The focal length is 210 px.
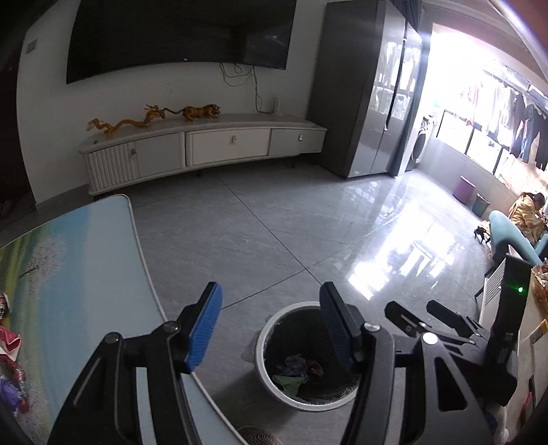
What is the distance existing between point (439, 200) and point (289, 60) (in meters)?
2.423

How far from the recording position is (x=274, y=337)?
1.480 feet

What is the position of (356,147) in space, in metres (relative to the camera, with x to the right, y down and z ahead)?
(0.697, -0.683, 1.524)

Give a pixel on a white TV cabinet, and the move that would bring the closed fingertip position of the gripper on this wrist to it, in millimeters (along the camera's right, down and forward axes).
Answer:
(206, 151), offset (-409, -534, 1075)

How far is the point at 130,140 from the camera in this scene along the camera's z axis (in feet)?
2.843

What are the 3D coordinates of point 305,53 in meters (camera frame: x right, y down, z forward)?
(0.303, -1.572, 1.347)

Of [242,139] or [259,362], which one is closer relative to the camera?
[259,362]

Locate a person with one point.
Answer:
(524, 216)

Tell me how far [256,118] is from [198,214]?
0.823m

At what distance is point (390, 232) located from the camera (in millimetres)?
1256

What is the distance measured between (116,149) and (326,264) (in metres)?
1.241

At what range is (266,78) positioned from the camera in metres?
1.356

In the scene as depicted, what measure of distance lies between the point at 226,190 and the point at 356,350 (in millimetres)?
1303

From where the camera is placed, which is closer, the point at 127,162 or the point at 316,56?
the point at 127,162

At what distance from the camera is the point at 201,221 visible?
1037 millimetres

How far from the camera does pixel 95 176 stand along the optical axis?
83.0 centimetres

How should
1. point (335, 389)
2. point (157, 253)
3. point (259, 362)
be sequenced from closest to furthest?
1. point (259, 362)
2. point (335, 389)
3. point (157, 253)

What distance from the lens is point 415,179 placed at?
8.102 feet

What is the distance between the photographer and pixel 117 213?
29.6 centimetres
